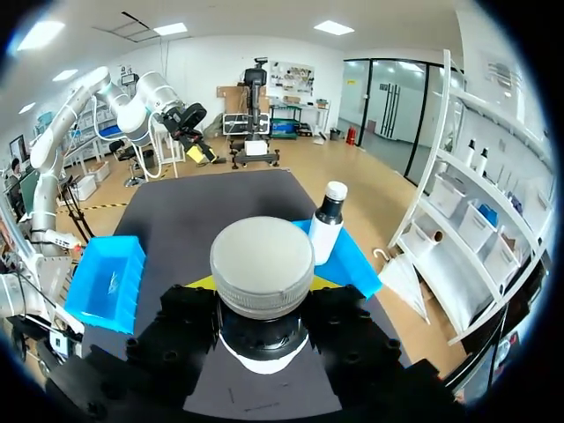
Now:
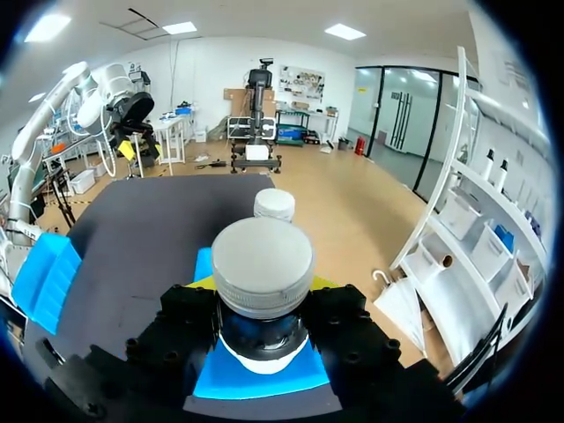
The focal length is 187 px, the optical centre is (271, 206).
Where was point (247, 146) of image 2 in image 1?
[246, 142]
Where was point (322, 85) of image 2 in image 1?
[311, 78]
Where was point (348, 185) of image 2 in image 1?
[343, 174]
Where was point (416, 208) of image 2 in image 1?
[407, 192]
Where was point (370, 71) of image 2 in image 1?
[358, 64]
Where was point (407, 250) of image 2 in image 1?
[402, 230]
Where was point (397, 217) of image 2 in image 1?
[390, 201]
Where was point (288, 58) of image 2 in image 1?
[278, 54]
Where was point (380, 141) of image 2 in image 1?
[370, 130]
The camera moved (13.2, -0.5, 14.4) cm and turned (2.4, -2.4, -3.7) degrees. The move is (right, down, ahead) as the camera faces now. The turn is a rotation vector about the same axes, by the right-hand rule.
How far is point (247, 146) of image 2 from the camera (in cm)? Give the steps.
In image 1: (246, 142)
Lens distortion: small
Corrected for the turn = (246, 142) rotated by (-2.4, 2.4, 3.7) degrees = (258, 150)
Disparity in x = 258 - 247 = 11 px
Pixels from centre = 258 - 271 = -13 px
Depth = (focal length · move right - pixels from centre · move ahead) / disparity = (187 · 13.2 - (-13) · 14.4) / 11 = (2468.4 - (-187.2)) / 11 = 2655.6 / 11 = 241.4 cm
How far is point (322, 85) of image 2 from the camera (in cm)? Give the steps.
In image 1: (311, 78)
Lens distortion: too large to triangulate
Estimated depth ≈ 365.0 cm
